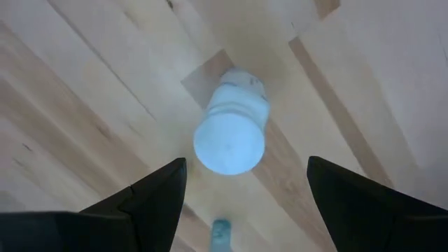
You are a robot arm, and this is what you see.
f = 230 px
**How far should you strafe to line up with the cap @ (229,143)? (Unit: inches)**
left: 0.3 inches

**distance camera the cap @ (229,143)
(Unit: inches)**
4.8 inches

